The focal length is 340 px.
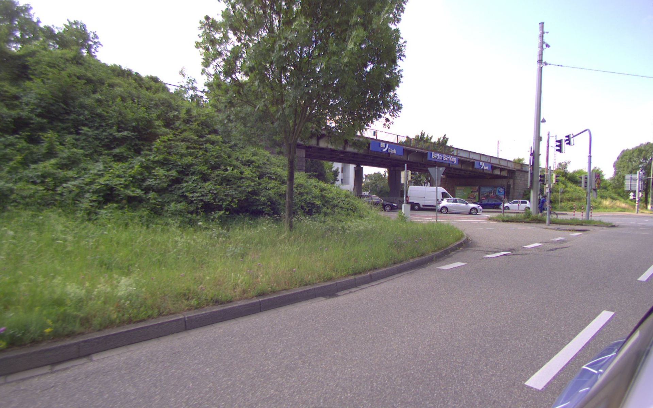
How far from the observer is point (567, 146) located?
28311 mm

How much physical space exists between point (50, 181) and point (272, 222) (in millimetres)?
5937

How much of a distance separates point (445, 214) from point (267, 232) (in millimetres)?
22581

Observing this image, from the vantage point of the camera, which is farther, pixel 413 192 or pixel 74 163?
pixel 413 192

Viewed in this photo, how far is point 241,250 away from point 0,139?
27.9 ft

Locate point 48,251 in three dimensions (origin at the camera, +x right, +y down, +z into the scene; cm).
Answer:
(-452, 81, 556)

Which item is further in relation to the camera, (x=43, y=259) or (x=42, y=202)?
(x=42, y=202)

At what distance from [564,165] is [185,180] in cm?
7570

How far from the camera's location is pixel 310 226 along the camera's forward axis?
10759 mm

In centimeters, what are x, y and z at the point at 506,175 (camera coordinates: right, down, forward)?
(3001, -377, 5506)

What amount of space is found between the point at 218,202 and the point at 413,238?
5860 mm

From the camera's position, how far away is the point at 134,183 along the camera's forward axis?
968 centimetres

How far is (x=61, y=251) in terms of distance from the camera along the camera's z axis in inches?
245

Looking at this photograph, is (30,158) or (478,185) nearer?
(30,158)

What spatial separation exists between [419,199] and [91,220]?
30539 millimetres

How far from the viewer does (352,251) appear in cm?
717

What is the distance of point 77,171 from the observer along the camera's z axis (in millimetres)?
9342

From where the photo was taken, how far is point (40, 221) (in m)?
7.46

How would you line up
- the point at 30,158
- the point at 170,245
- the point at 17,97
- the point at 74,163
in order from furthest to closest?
the point at 17,97 > the point at 74,163 > the point at 30,158 > the point at 170,245

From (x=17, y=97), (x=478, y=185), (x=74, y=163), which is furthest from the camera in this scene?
(x=478, y=185)

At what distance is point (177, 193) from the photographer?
9.98 metres

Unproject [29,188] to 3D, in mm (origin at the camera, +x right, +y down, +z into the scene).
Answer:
(-7137, -265, 8231)

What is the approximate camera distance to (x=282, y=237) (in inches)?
364
